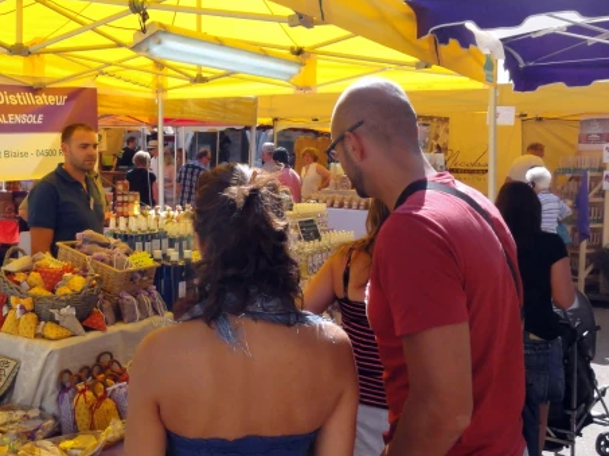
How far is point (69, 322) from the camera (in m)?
2.842
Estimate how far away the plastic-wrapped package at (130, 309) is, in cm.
318.9
